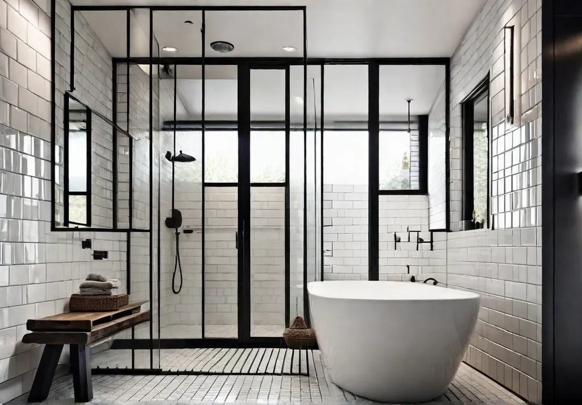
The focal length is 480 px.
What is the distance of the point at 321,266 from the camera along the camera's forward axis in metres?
4.50

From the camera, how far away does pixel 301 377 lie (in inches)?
134

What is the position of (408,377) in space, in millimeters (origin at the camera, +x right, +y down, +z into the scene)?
(669, 991, 2746)

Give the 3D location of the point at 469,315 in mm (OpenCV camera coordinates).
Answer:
(1010, 638, 2736)

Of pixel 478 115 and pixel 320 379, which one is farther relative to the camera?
pixel 478 115

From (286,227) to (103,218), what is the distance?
1.37m

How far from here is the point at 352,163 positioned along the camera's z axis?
5.45m

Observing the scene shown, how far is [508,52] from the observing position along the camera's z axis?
317cm

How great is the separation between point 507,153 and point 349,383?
1.79 m

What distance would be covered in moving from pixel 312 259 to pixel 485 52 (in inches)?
83.6

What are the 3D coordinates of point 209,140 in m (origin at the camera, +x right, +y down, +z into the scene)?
(-0.62, -0.48, 3.71)

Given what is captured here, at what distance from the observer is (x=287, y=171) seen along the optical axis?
3910 millimetres

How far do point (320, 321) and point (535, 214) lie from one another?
1390 mm

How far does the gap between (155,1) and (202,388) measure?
2776 millimetres

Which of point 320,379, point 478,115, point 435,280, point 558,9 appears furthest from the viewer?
point 435,280

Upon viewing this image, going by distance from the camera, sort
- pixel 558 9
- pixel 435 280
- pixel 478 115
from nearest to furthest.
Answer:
pixel 558 9 → pixel 478 115 → pixel 435 280

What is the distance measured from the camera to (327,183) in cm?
577

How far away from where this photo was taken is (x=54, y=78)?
10.9 ft

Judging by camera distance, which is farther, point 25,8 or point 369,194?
point 369,194

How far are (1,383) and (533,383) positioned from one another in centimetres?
296

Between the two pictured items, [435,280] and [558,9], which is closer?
[558,9]

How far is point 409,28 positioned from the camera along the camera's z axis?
13.3 feet

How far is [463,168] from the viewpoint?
173 inches
